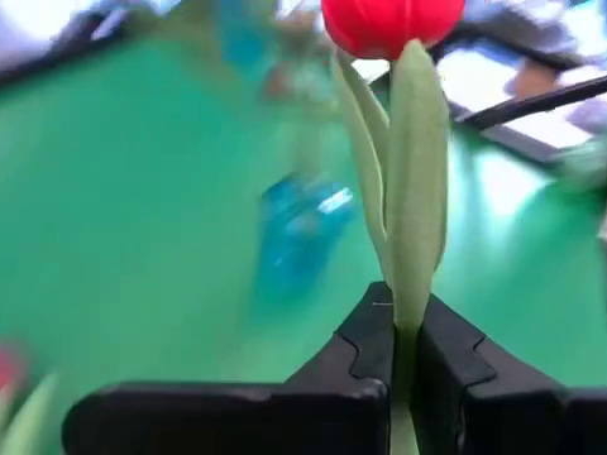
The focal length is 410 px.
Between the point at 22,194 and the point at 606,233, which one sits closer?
the point at 22,194

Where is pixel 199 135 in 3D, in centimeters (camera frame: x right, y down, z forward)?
(-11.9, -10.6, 48.8)

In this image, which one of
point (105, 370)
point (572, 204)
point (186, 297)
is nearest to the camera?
point (105, 370)

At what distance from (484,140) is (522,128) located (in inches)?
2.61

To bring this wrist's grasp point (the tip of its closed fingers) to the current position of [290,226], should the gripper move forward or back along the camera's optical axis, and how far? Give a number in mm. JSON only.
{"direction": "forward", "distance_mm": 220}

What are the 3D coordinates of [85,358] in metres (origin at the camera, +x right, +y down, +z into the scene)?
(-0.153, 0.093, 0.305)

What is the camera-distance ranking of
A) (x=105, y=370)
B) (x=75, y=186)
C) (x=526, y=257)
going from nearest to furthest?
(x=105, y=370), (x=75, y=186), (x=526, y=257)

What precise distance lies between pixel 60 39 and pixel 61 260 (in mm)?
333

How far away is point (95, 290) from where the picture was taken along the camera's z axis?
340 millimetres

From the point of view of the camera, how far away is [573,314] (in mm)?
420

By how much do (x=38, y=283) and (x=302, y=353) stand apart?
0.211 meters

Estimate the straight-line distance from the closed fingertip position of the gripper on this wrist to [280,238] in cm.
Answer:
23.4

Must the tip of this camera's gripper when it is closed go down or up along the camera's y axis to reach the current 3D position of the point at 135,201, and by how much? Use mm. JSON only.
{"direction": "up", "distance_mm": 45}

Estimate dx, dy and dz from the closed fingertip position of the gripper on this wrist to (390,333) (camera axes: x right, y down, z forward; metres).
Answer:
(-0.006, -0.001, -0.035)

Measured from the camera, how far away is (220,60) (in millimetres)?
609

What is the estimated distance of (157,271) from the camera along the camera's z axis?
1.187 ft

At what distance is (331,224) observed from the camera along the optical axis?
333 millimetres

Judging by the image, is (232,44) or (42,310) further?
(232,44)

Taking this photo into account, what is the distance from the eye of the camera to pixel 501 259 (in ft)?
1.486

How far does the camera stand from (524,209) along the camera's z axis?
0.528 m

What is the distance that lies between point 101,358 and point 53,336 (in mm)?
38

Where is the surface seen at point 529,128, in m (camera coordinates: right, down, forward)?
(0.362, -0.160, 0.623)

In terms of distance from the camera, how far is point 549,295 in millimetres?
431

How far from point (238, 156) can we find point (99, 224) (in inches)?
6.46

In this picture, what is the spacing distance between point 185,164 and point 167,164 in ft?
0.057

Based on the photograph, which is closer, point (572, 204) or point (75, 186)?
point (75, 186)

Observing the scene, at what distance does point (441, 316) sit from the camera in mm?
79
